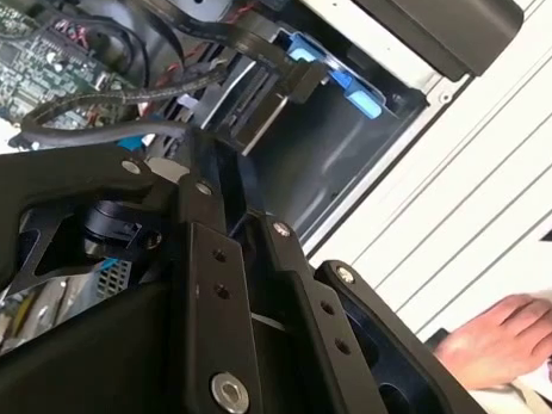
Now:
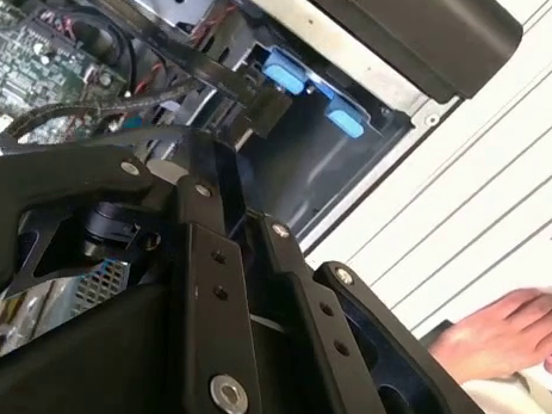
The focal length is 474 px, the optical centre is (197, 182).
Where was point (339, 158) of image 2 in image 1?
[353, 145]
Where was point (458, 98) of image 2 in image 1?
[468, 76]
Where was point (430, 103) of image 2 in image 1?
[444, 81]
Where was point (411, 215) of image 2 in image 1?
[410, 217]
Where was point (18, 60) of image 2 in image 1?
[31, 69]
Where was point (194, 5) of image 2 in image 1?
[212, 5]
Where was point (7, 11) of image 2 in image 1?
[22, 21]
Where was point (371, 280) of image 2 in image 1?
[373, 285]
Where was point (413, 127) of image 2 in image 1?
[427, 104]
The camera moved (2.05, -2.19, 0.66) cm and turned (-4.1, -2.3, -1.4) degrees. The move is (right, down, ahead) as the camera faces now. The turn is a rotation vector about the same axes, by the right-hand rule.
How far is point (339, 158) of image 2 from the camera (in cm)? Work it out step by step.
In image 1: (353, 145)
Lens distortion: small
With the camera's turn undone = (353, 145) rotated by (4.1, 2.3, 1.4) degrees = (377, 114)
Shift in y = 114 - 158 = -44 px
Pixels from centre = 114 - 182 = -68 px
Depth = (focal length * move down - pixels from centre * move ahead) / shift = (474 * (-2.19) - (-68) * 0.66) / (-44) = (-1038.06 - (-44.88)) / (-44) = -993.18 / (-44) = 22.6 cm
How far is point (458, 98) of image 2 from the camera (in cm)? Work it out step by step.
In image 1: (468, 76)
Lens distortion: small
With the camera's turn undone = (468, 76) rotated by (4.1, 2.3, 1.4) degrees = (502, 44)
Shift in y = 44 - 98 = -54 px
Pixels from centre = 44 - 182 = -138 px
Depth = (focal length * move down - pixels from centre * move ahead) / shift = (474 * (-2.19) - (-138) * 0.66) / (-54) = (-1038.06 - (-91.08)) / (-54) = -946.98 / (-54) = 17.5 cm
